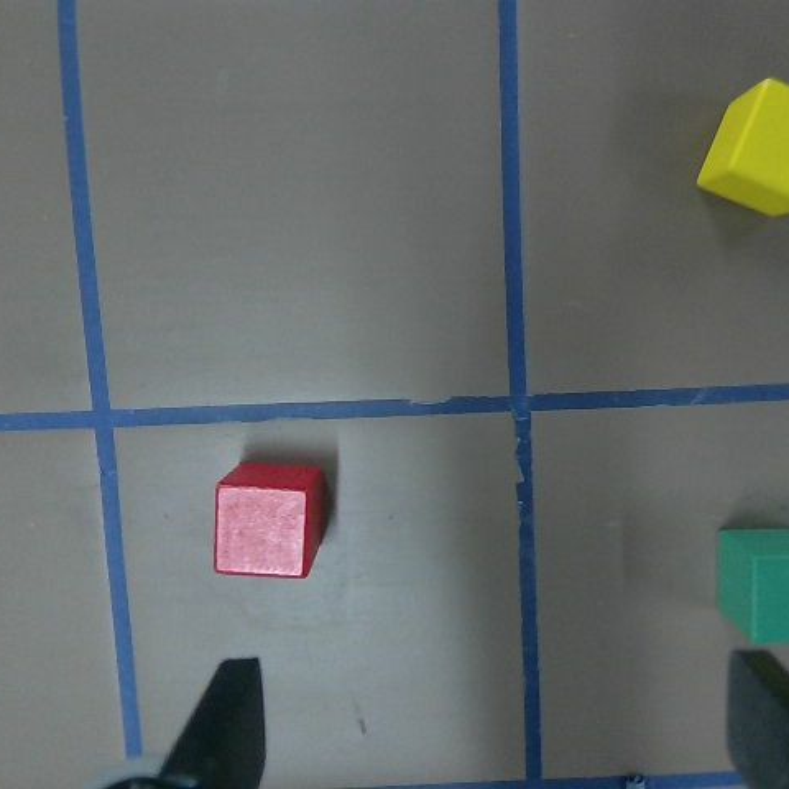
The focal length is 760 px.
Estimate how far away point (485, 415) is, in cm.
43.8
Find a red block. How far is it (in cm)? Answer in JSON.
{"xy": [267, 505], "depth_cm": 39.3}
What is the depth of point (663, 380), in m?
0.437
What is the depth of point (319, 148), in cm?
41.8
